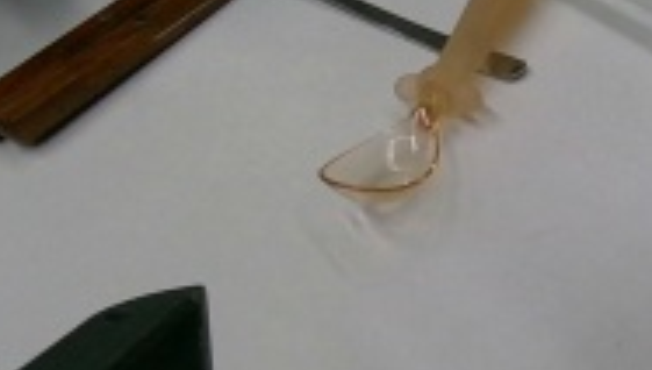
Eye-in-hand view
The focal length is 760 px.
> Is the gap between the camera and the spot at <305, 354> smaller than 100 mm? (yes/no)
no
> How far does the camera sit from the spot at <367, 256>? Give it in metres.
about 0.193 m
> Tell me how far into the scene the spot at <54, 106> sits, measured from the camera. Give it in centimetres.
about 26.6 cm
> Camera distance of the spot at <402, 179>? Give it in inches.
about 8.2 in
